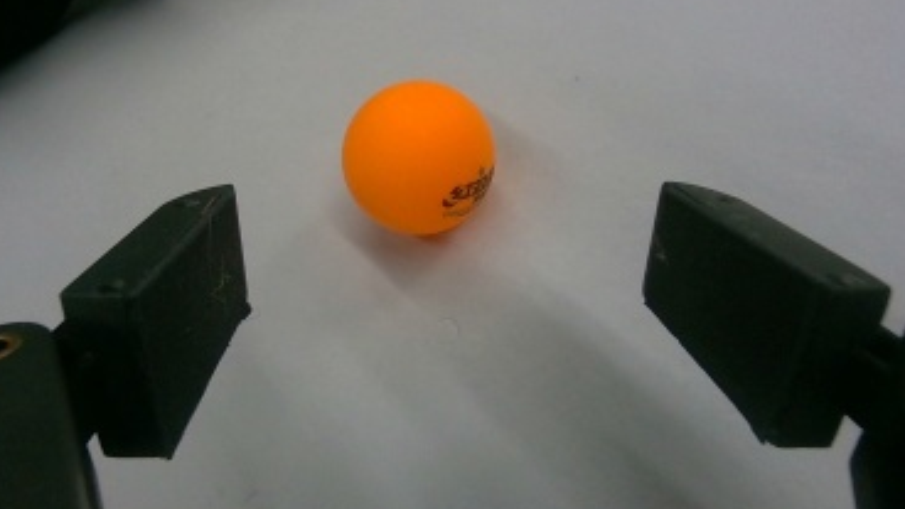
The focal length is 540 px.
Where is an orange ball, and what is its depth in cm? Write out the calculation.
Location: (416, 141)
Opposite edges: (365, 103), (471, 209)
Apparent span = √((471 - 365)² + (209 - 103)²) = 150 px
True span ≈ 3.7 cm
Depth = focal length × true span / apparent span = 540 × 3.7 / 150 = 13.3 cm
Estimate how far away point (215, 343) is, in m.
0.085
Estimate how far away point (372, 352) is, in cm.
13.7
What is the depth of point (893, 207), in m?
0.125
